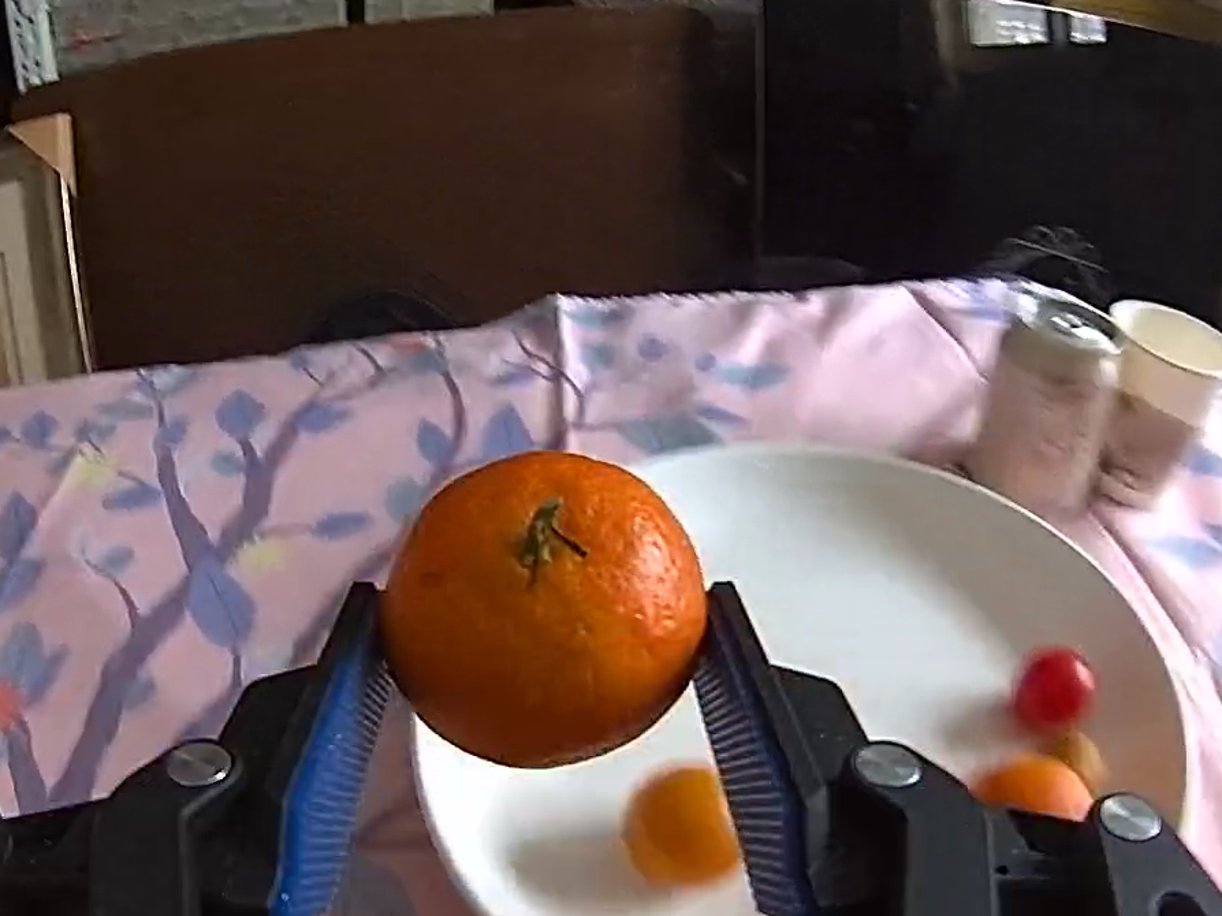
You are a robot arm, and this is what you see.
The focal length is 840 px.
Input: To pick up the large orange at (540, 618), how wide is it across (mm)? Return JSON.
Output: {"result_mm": 41}
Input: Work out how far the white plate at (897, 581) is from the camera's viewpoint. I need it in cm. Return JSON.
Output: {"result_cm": 31.2}
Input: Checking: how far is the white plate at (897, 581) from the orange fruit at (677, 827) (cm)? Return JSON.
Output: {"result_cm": 16.2}
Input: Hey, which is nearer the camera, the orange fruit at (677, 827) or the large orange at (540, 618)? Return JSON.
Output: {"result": "large orange"}
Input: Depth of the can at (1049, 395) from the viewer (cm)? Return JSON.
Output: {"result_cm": 31.8}
